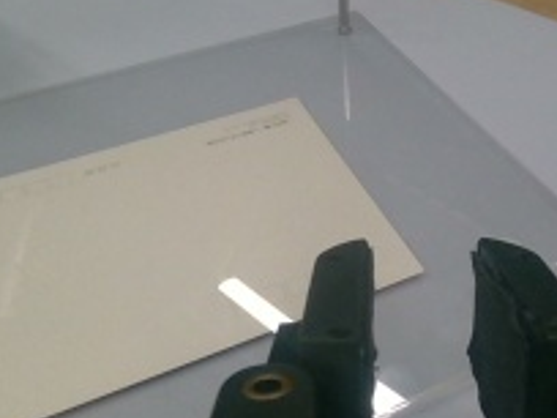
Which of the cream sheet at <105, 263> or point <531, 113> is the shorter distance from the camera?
The cream sheet at <105, 263>.
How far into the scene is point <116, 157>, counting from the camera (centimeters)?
28.8 centimeters.
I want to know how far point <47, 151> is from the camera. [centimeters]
29.6 centimeters.
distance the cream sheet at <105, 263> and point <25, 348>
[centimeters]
4.2 centimeters.
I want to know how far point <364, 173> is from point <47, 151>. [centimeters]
14.8 centimeters.
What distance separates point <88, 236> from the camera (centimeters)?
25.1 centimeters.
